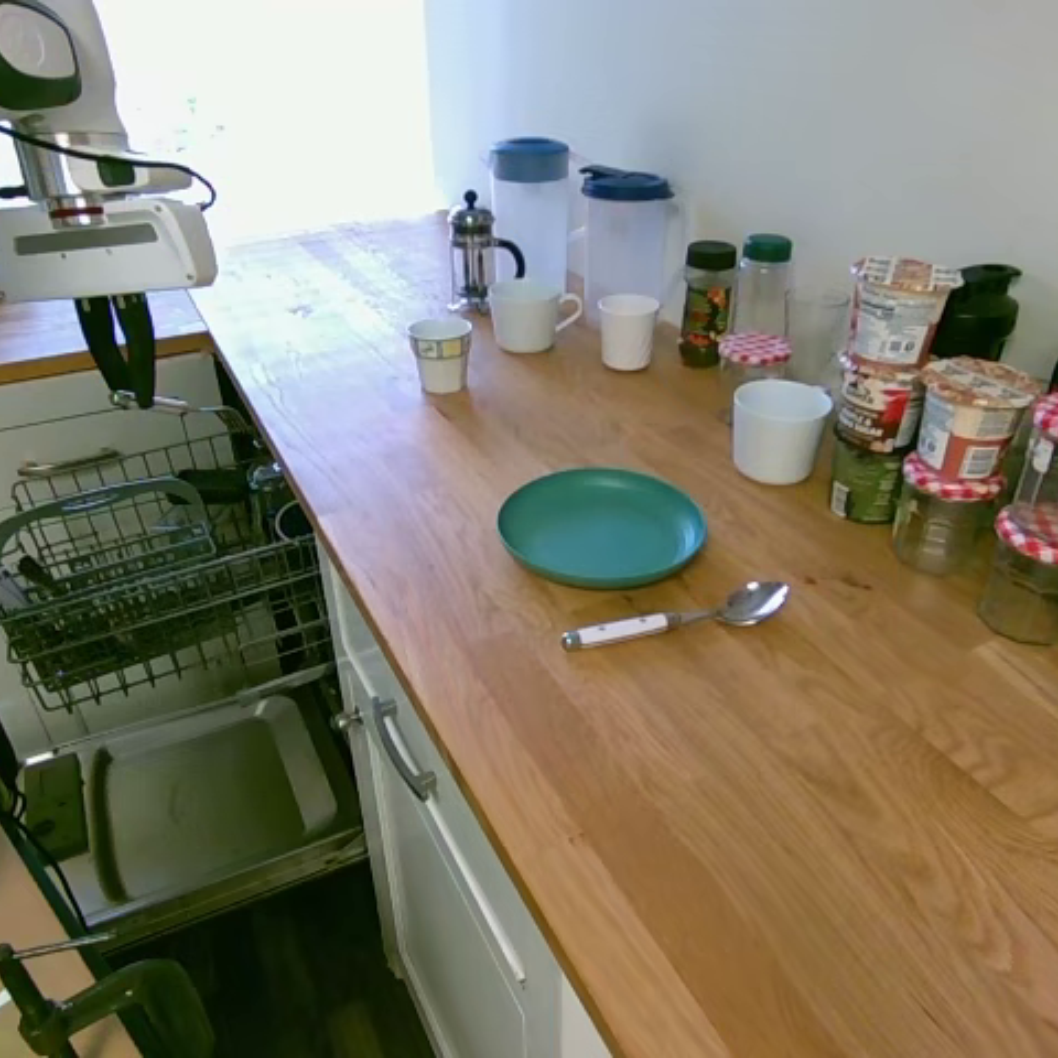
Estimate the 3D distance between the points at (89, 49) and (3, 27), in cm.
9.3
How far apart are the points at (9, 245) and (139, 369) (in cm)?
14.6
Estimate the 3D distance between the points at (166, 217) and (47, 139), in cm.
10.3
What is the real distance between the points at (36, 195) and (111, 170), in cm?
7.0
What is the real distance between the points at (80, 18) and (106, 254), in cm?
17.5
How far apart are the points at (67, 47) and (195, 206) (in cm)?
13.5
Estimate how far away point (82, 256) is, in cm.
72.6
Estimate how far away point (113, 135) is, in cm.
69.8
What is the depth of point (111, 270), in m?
0.724
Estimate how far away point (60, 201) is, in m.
0.702
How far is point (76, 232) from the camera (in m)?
0.723
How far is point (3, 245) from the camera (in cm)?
74.1
